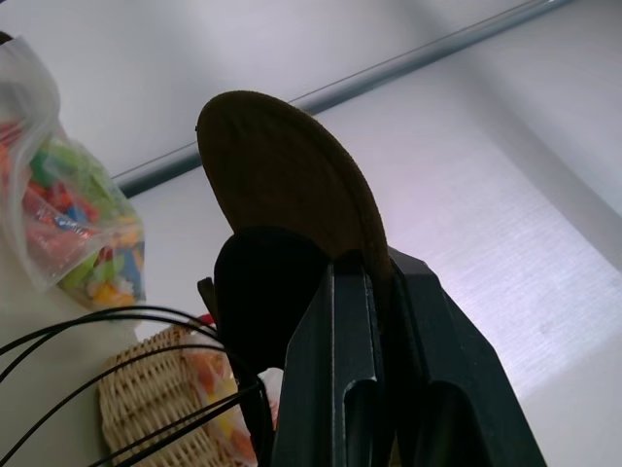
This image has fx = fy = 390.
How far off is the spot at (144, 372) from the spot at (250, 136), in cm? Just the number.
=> 33.9
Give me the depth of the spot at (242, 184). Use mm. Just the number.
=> 132
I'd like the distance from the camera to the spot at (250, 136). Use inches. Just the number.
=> 4.4
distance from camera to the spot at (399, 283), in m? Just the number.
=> 0.074
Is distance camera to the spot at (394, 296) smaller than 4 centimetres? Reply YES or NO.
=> NO.
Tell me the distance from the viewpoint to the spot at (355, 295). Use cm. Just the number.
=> 7.2
